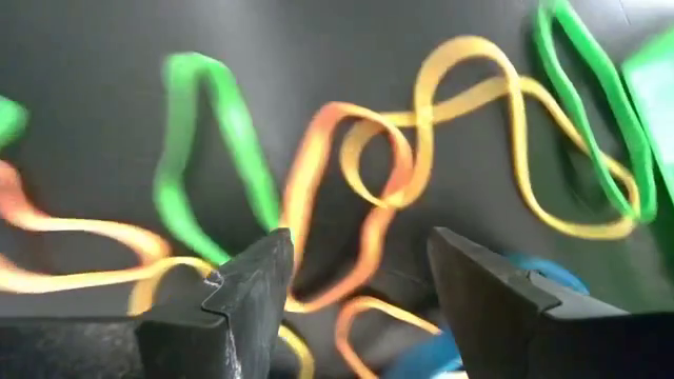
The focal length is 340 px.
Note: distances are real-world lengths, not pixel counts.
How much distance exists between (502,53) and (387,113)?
0.048 metres

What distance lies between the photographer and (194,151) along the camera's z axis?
0.398ft

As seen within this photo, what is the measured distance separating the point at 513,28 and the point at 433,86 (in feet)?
0.122

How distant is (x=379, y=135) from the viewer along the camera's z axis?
123 millimetres

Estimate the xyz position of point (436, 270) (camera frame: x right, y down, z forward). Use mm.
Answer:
(30, 25, 101)

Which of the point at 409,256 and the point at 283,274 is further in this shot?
the point at 409,256

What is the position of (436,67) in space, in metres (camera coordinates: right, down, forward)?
(0.037, -0.043, 0.124)

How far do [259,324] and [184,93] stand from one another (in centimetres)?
8.8

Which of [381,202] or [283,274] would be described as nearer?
[283,274]

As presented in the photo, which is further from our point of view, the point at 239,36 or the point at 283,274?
the point at 239,36

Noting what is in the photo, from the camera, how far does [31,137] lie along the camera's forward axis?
4.71 inches

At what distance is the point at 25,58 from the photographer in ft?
0.392

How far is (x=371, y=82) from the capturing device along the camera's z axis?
0.123 meters

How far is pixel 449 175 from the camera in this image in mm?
125

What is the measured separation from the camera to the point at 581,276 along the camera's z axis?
0.127 metres

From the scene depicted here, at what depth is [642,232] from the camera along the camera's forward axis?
0.126 m

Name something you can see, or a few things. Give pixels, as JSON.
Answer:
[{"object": "orange band", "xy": [315, 180]}, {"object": "yellow band", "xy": [462, 73]}]

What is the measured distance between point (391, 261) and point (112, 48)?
0.412 ft
